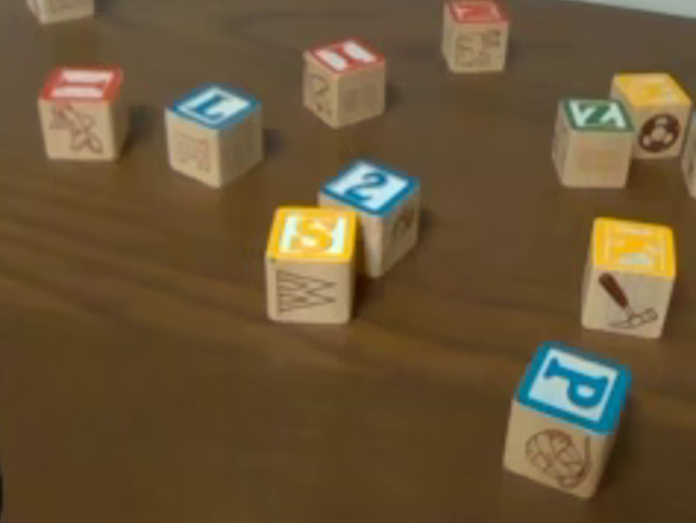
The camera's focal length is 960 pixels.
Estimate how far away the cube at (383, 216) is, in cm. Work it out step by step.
True size ≈ 4.1 cm
Opposite edges: (350, 165), (406, 251)
Size in pixels = √((406 − 350)² + (251 − 165)²) = 103 px
Distance from the camera = focal length × true size ÷ size in pixels = 960 × 4.1 ÷ 103 = 38.2 cm
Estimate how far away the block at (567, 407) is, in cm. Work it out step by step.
True size ≈ 4.2 cm
Opposite edges: (542, 484), (586, 353)
Size in pixels = √((586 − 542)² + (484 − 353)²) = 138 px
Distance from the camera = focal length × true size ÷ size in pixels = 960 × 4.2 ÷ 138 = 29.2 cm
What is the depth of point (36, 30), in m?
0.524
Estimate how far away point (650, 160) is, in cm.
46.2
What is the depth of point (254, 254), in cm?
37.8
